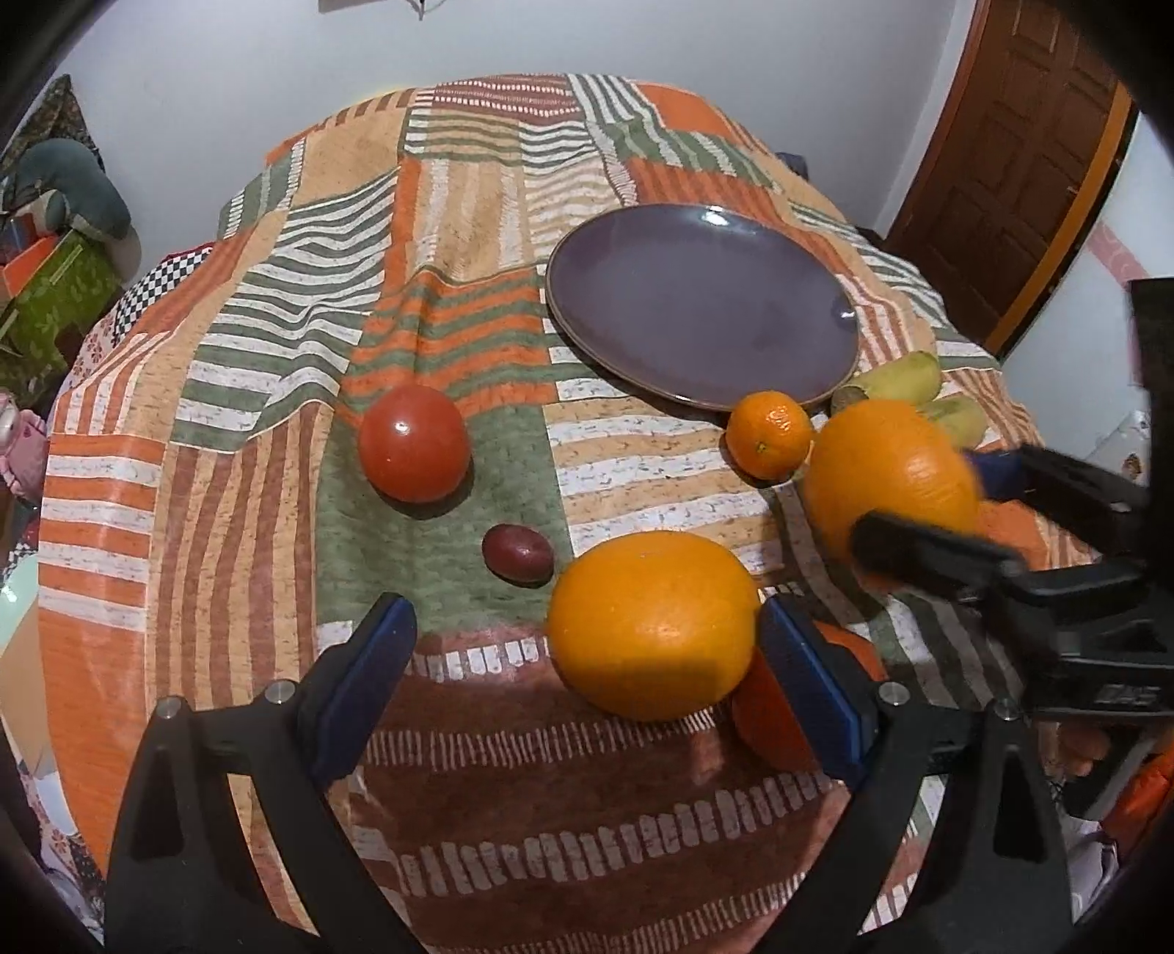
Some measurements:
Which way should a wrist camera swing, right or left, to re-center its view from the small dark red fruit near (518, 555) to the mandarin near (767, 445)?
right

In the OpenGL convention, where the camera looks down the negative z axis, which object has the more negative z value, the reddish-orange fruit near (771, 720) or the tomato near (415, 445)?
the tomato

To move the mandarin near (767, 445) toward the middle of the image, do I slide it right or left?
left

